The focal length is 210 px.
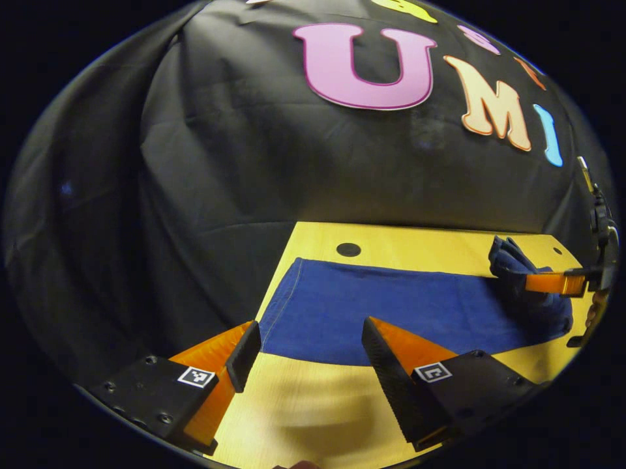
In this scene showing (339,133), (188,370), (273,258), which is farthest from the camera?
(273,258)

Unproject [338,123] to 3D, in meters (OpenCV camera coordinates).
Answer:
(0.054, -0.268, 0.383)

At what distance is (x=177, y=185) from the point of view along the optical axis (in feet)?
1.452

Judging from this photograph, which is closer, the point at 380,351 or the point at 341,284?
the point at 380,351

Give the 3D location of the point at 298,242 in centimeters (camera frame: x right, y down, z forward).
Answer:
(-3.3, 2.2, 49.0)

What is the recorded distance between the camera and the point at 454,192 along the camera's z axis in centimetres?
43.0

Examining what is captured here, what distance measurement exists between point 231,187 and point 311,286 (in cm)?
34.4

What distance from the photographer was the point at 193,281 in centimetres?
55.4

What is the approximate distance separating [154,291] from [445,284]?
0.702 meters

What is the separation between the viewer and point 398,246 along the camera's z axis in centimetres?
44.8

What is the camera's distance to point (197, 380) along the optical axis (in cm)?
5.3

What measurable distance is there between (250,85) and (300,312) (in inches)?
20.74

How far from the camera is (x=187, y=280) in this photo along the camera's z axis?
21.21 inches

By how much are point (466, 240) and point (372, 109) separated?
1.416 feet

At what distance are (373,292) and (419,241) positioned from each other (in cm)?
23.2

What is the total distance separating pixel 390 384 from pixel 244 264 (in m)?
0.558

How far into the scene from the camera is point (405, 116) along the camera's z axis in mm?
345

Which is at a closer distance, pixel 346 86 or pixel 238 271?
pixel 346 86

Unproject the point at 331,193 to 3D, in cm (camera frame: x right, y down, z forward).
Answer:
(4.5, -11.2, 49.2)

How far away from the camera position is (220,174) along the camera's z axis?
0.465 meters

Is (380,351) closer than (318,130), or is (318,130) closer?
(380,351)

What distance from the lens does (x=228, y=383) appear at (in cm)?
6.6

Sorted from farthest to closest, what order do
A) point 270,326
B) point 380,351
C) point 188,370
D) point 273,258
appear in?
point 273,258
point 270,326
point 380,351
point 188,370
